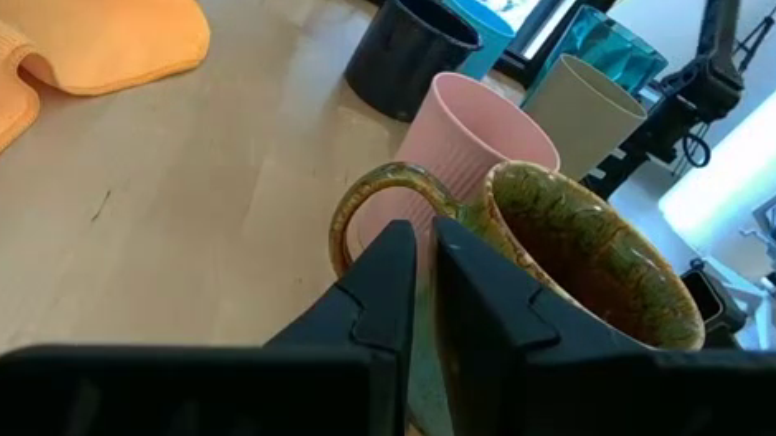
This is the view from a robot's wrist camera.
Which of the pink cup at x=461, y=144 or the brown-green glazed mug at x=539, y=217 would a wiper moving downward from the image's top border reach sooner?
the pink cup
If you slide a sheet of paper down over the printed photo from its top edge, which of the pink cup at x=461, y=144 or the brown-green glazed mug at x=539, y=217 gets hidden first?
the pink cup
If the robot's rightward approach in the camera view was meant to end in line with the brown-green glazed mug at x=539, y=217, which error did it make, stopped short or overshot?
stopped short
